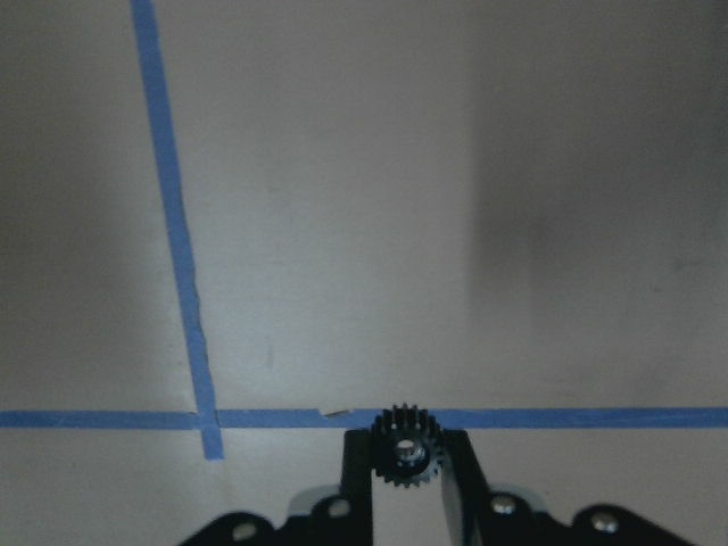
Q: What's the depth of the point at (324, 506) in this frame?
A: 11.4 cm
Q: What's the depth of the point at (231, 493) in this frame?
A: 26.3 cm
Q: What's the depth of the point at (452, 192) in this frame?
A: 21.5 cm
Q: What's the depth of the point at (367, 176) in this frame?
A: 21.7 cm
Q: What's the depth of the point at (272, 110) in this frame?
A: 21.4 cm
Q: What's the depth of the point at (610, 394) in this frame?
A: 23.0 cm
